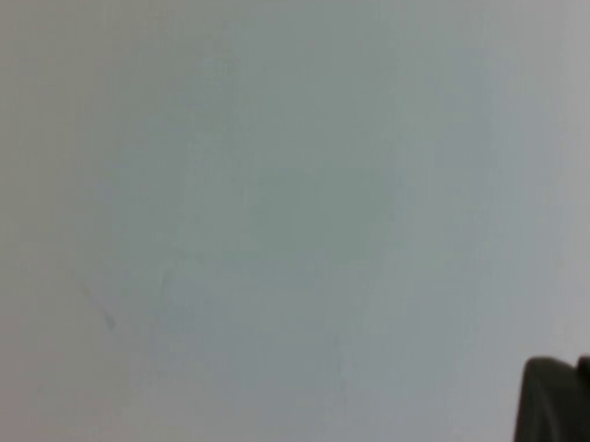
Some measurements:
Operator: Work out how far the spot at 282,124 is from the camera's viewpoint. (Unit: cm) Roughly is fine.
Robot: 29
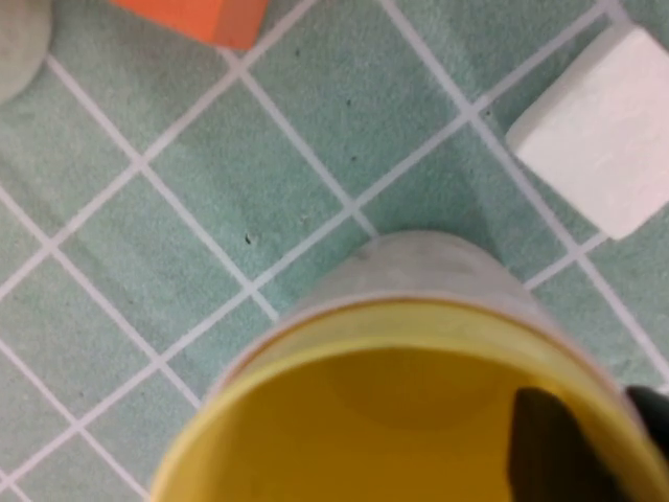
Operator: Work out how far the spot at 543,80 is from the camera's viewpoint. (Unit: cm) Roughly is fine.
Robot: 18
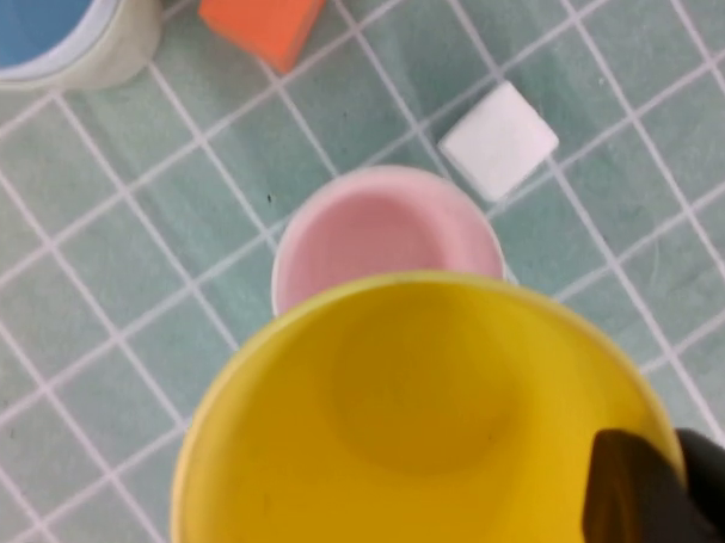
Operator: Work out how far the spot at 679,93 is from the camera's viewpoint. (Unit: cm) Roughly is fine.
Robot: 34
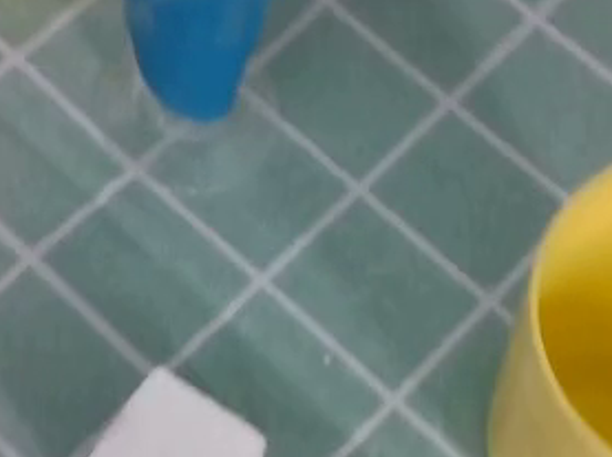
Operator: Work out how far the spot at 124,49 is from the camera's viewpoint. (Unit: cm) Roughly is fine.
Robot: 40
